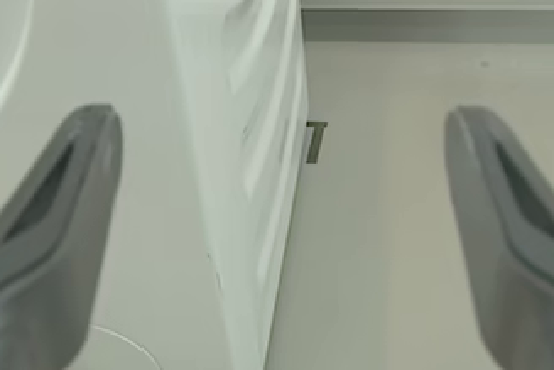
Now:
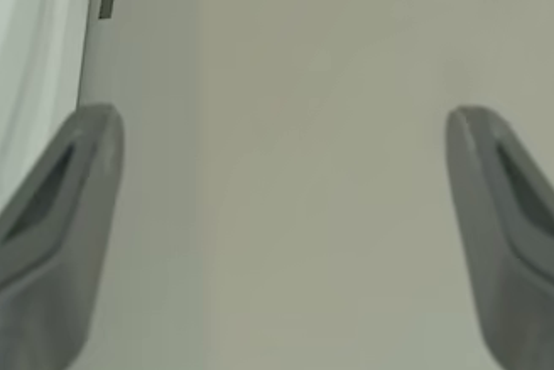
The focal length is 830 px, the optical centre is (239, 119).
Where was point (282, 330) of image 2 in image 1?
out of view
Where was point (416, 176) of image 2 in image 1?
out of view
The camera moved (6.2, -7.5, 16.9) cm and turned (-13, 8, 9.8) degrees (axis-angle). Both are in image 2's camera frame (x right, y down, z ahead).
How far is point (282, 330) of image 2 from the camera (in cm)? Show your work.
Same point in image 1: out of view, so can't triangulate
Depth ≈ 51.7 cm
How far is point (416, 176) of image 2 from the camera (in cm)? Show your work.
Same point in image 1: out of view, so can't triangulate
Depth ≈ 58.0 cm
